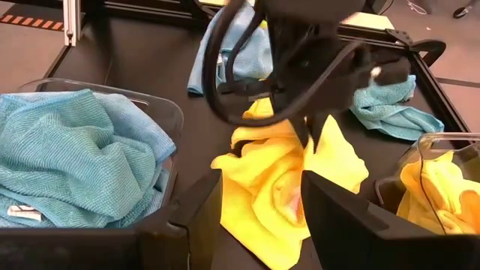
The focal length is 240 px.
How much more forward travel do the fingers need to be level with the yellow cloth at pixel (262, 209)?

Approx. 0.15 meters.

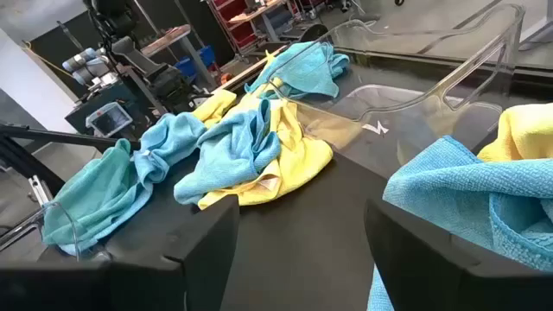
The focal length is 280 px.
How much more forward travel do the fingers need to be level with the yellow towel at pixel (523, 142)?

Approx. 0.11 meters.

